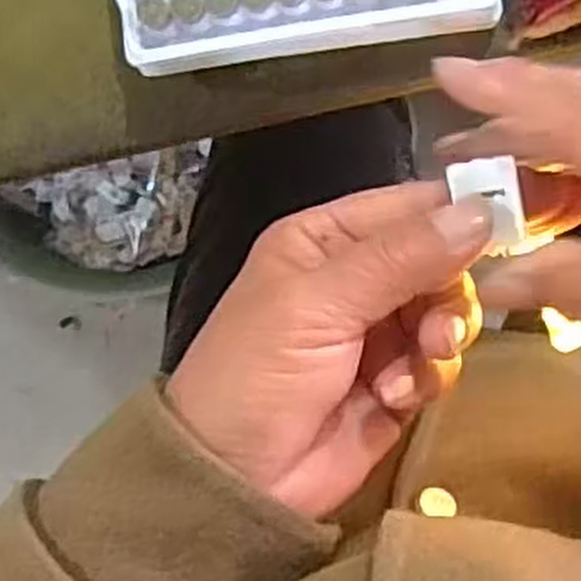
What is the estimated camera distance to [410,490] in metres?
0.34

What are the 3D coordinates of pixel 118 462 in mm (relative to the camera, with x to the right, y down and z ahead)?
(-47, 47, 265)

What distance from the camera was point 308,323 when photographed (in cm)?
24.9

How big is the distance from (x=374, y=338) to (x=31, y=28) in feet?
0.57

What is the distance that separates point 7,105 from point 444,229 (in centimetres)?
18.0

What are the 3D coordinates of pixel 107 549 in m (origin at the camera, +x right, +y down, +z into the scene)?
(-0.049, 0.070, 0.262)

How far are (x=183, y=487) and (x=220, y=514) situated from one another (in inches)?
0.51

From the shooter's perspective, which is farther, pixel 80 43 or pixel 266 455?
pixel 80 43

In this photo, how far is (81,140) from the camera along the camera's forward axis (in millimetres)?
341

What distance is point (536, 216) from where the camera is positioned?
26.3 cm

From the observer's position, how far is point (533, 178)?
0.26 m

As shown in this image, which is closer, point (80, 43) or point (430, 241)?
point (430, 241)

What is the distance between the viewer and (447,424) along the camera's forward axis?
366mm

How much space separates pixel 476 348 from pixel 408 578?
0.19 metres

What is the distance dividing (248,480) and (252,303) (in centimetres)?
4.8

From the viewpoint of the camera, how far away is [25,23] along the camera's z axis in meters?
0.34

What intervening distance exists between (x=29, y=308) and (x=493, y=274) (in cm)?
93.6

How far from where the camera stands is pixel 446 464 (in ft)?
1.15

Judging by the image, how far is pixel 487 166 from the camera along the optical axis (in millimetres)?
253

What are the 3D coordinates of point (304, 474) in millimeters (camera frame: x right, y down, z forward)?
(5, 53, 271)
